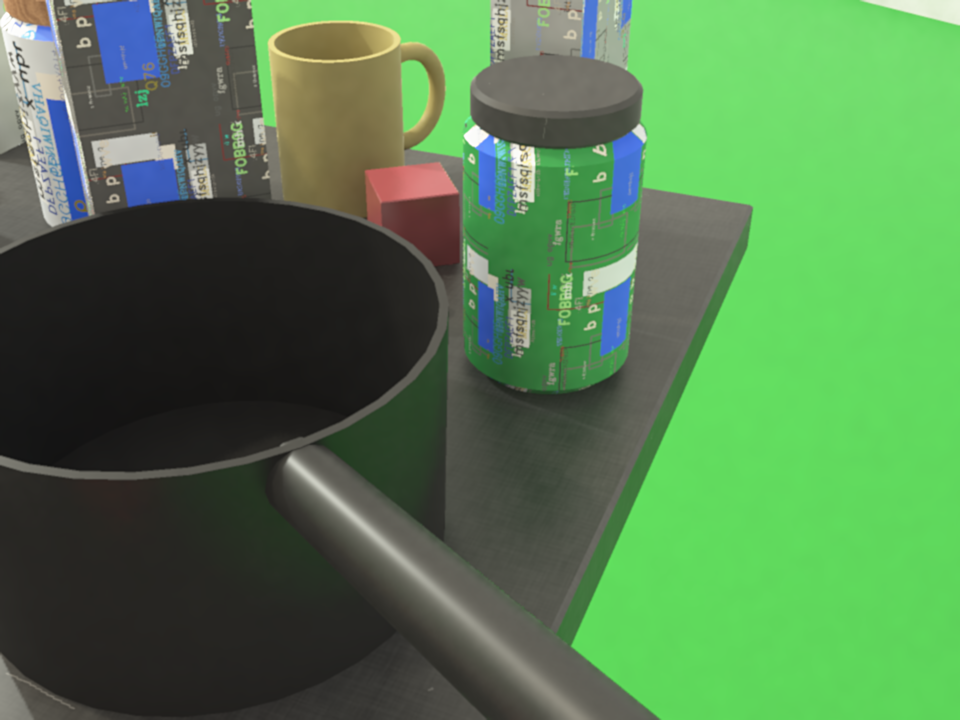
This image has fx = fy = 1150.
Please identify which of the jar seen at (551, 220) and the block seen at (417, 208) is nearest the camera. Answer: jar
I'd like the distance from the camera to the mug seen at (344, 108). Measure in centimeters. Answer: 60.2
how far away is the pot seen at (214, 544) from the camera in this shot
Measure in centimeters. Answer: 31.4
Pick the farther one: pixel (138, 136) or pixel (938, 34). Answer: pixel (938, 34)
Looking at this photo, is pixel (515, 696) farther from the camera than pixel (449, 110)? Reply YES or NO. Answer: NO
